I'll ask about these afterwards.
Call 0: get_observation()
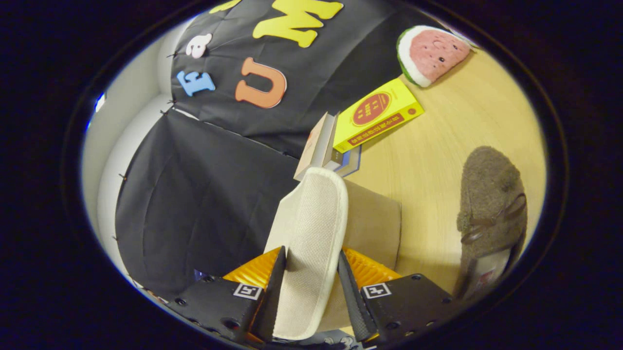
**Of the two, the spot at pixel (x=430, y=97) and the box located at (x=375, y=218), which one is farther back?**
spot at pixel (x=430, y=97)

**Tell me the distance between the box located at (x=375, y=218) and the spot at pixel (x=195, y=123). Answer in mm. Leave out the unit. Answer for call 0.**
1333

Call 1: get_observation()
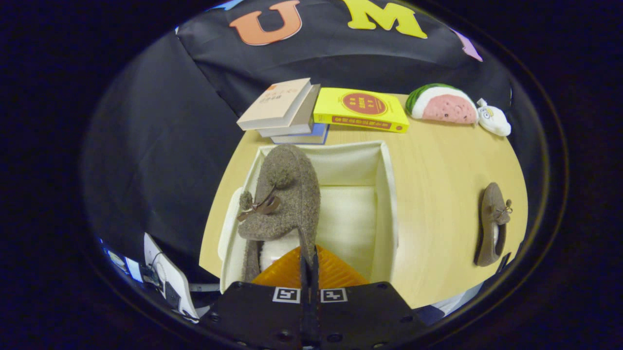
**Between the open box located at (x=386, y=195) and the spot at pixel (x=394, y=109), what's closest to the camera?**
open box located at (x=386, y=195)

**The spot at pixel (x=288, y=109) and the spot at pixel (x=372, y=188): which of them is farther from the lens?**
spot at pixel (x=288, y=109)

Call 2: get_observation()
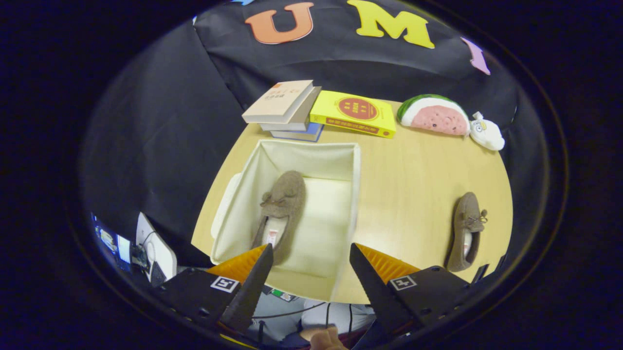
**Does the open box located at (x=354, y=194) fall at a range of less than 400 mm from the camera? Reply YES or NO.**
YES

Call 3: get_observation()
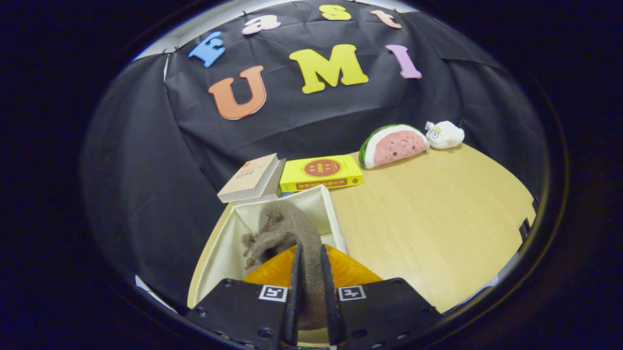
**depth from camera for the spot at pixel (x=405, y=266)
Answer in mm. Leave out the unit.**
215

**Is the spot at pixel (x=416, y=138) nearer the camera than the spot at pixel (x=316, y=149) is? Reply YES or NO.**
YES

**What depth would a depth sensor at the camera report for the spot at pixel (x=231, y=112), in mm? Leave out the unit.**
698

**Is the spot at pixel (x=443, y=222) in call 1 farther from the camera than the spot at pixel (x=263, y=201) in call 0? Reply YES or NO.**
NO

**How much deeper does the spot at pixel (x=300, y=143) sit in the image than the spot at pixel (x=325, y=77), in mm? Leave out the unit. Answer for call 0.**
426

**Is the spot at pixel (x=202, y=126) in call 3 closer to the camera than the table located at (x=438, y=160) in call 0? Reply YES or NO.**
NO

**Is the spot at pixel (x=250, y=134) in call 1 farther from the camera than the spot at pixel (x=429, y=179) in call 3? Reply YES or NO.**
YES

